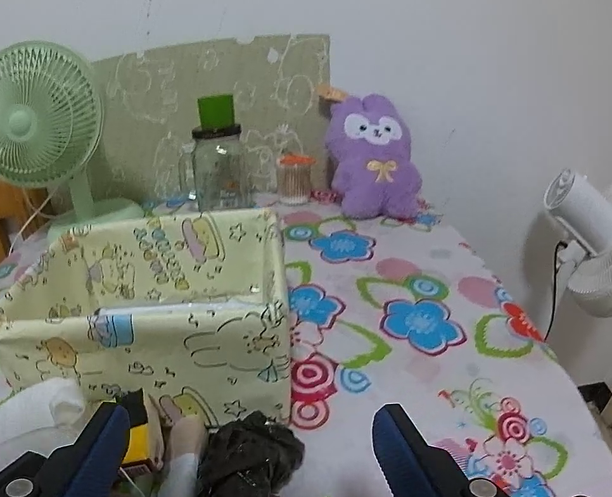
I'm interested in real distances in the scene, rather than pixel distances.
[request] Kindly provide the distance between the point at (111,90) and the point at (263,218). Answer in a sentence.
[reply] The estimated distance from the point at (263,218) to the point at (111,90) is 48.6 cm.
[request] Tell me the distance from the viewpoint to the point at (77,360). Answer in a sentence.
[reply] The camera's distance to the point at (77,360) comes out to 19.6 cm.
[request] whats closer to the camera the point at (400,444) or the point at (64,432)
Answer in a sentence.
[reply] Of the point at (400,444) and the point at (64,432), nearest the camera position is the point at (400,444).
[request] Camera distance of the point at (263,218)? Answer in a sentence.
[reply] The distance between the lens and the point at (263,218) is 33.1 cm.
